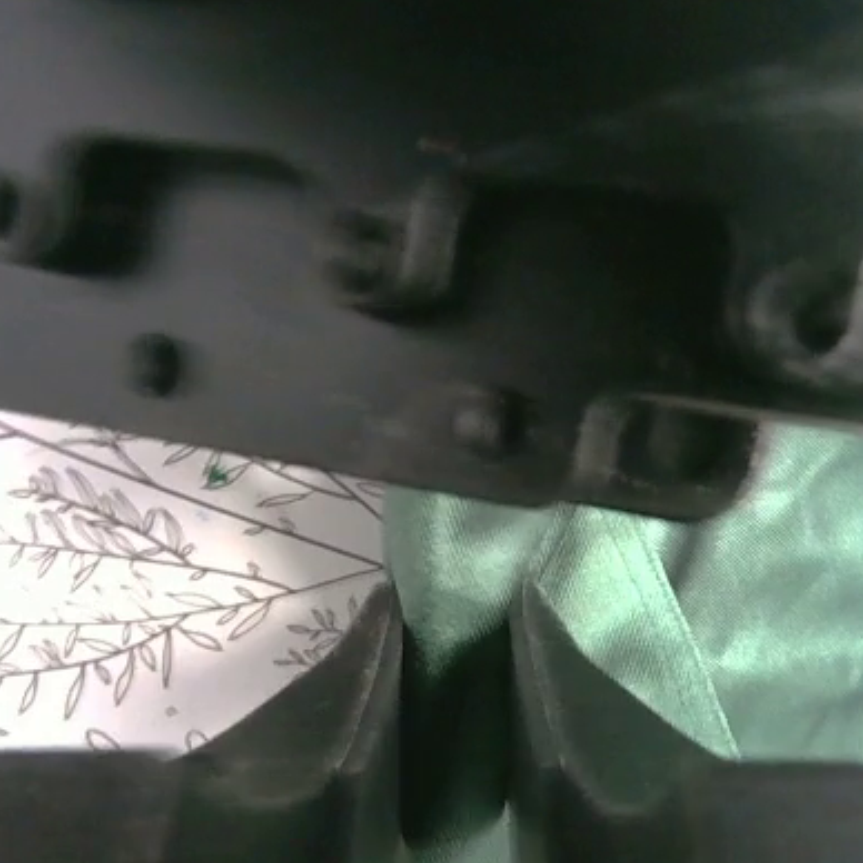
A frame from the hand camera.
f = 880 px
In the photo, the cloth at (830, 621) is found to the right of the gripper.
The z-distance from the camera to the cloth at (830, 621) is 7.5 inches.
